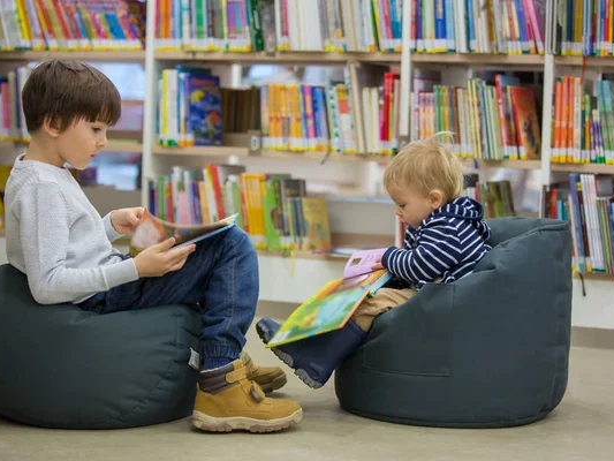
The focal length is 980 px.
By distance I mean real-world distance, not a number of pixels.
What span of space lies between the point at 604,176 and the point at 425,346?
184cm

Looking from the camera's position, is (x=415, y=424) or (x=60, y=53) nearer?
(x=415, y=424)

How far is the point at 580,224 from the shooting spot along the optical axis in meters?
3.74

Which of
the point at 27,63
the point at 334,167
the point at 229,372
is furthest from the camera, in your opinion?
the point at 334,167

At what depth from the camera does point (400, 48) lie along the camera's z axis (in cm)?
401

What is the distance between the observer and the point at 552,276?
2451mm

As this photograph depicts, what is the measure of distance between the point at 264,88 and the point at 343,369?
2.02 meters

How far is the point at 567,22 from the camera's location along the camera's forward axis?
12.3 ft

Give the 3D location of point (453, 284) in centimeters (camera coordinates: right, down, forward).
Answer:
(35, 13, 236)

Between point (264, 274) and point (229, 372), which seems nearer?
point (229, 372)

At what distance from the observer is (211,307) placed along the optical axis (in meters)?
2.36

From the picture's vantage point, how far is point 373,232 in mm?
4455

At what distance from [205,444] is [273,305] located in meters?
2.17

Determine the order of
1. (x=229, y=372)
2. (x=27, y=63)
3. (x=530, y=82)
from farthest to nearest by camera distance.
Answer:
1. (x=27, y=63)
2. (x=530, y=82)
3. (x=229, y=372)

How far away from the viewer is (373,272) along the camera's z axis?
2.58 meters

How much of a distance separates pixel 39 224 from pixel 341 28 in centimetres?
218

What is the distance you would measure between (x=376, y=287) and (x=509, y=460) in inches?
22.0

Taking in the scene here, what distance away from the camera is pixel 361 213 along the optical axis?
175 inches

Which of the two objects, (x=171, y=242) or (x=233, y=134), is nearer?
(x=171, y=242)

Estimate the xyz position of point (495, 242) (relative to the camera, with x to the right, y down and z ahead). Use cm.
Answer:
(52, 3, 268)

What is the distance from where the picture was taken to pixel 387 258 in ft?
8.35

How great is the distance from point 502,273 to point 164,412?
2.88ft

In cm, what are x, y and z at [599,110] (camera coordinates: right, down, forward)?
(112, -46, 375)
